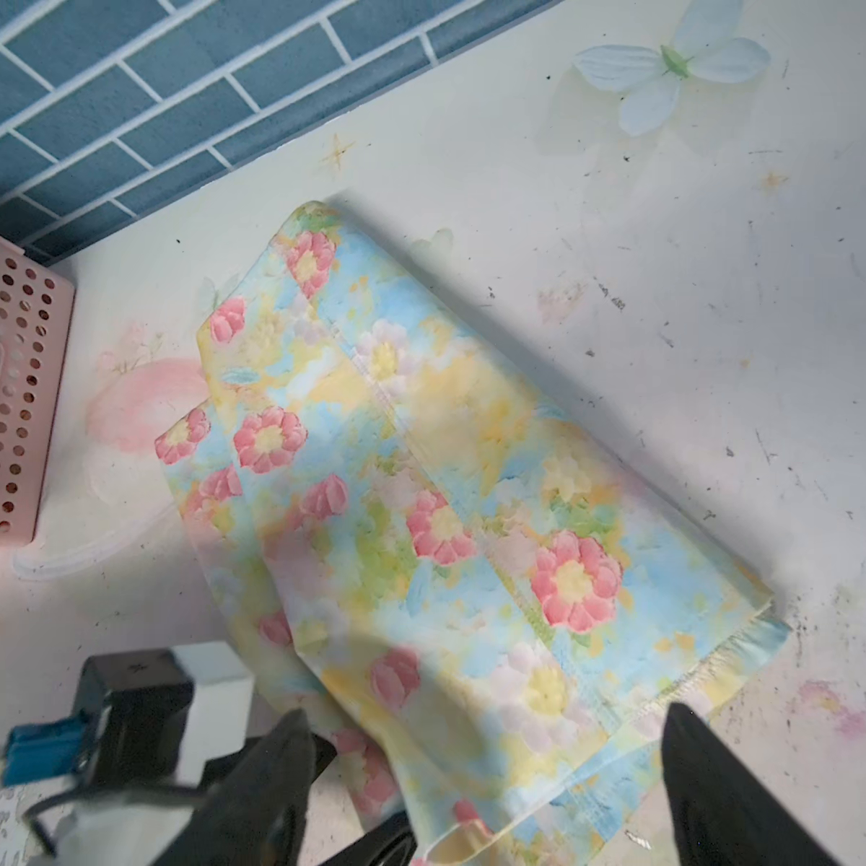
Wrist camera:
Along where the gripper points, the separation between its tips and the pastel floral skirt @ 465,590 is 14.0 centimetres.
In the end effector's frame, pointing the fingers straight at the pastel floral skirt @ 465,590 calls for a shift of 0.5 centimetres to the left and 9.1 centimetres down.
